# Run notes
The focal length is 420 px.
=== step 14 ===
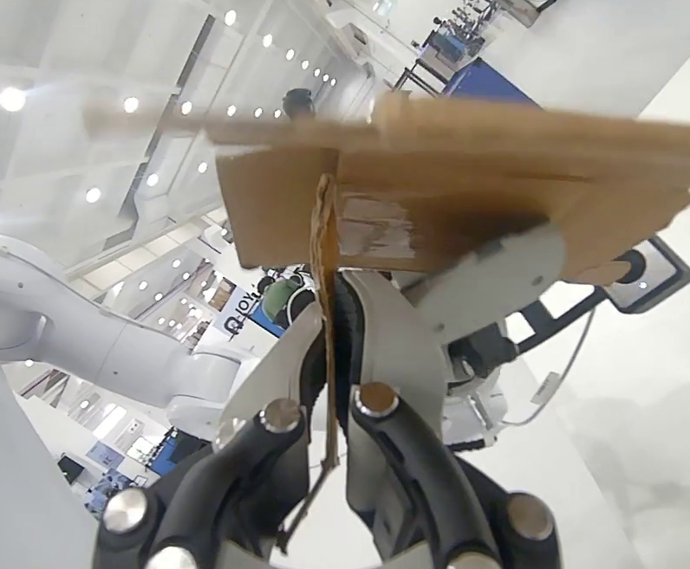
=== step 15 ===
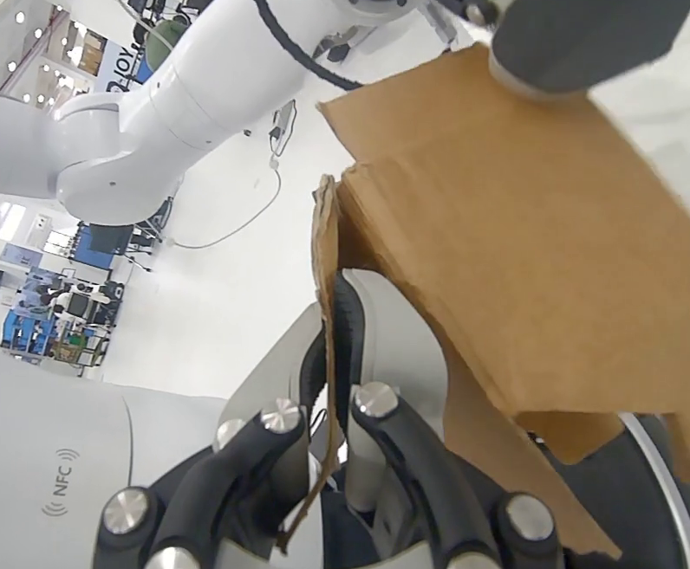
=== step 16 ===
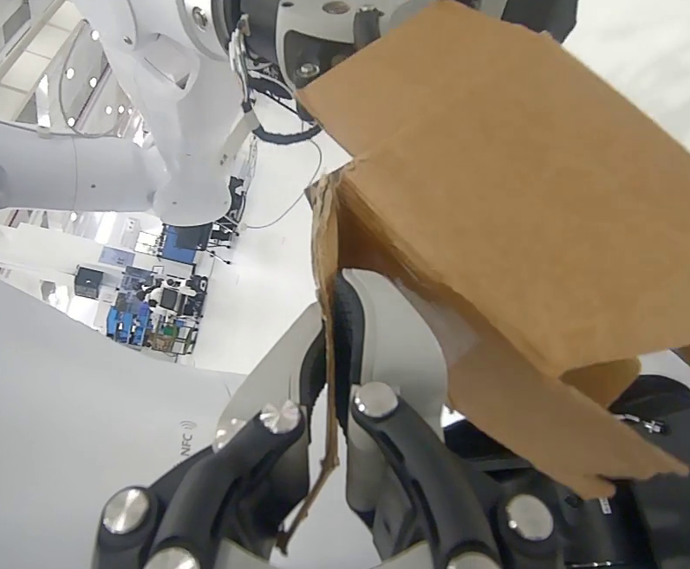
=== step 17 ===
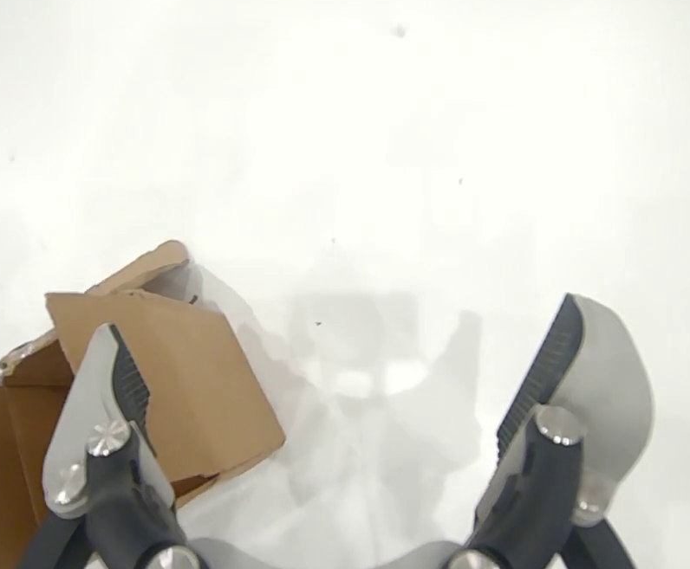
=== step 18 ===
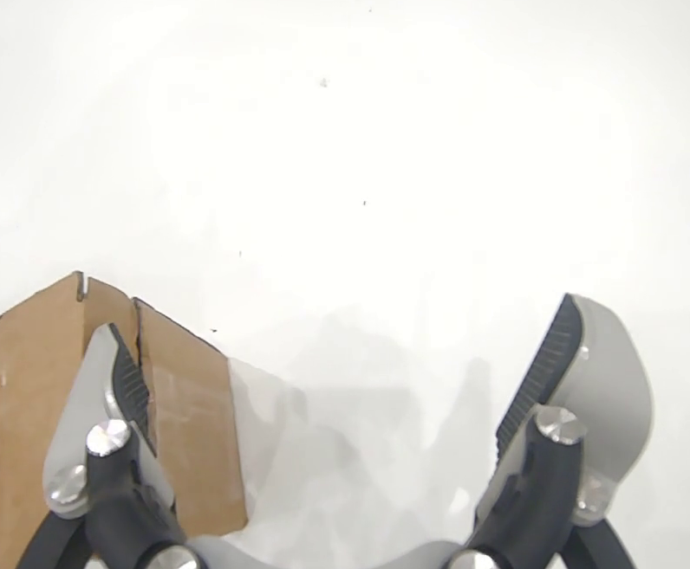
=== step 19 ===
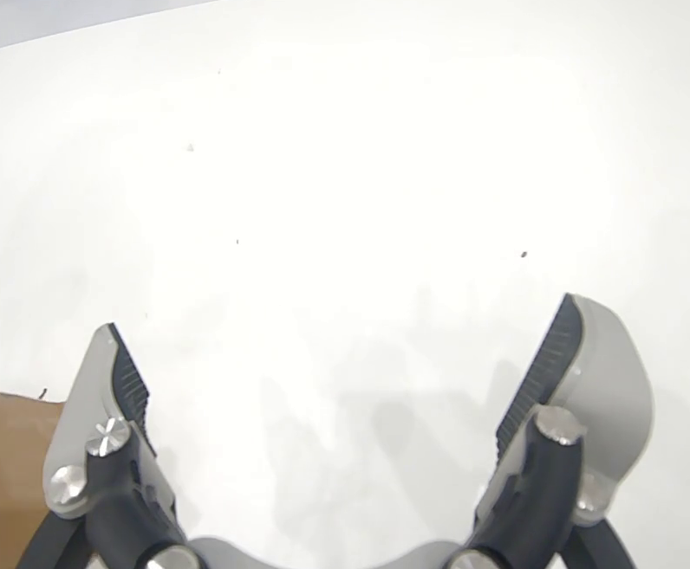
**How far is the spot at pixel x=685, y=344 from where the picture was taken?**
0.187m.

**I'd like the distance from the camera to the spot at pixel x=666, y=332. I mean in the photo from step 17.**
0.208m.

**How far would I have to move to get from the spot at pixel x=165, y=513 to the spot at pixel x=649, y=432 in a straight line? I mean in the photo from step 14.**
0.363m.

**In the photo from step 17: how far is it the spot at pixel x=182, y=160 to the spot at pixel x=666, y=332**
0.281m.

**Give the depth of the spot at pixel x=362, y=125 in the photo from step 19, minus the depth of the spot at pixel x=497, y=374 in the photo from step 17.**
0.074m.

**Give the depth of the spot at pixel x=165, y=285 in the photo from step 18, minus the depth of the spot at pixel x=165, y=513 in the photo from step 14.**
0.167m.

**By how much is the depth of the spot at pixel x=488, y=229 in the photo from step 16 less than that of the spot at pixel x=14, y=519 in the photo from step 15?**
0.083m.

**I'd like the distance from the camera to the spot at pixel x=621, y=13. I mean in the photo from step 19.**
0.273m.

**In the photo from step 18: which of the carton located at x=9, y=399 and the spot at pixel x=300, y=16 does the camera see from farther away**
The spot at pixel x=300, y=16.

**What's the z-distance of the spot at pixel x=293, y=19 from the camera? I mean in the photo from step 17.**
0.273m.

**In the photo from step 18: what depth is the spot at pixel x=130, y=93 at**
0.310m.

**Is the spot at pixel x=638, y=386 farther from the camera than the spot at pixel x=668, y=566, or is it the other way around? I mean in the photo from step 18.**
The spot at pixel x=668, y=566.

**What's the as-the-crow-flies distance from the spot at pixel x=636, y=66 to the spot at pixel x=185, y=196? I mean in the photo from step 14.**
5.569m.

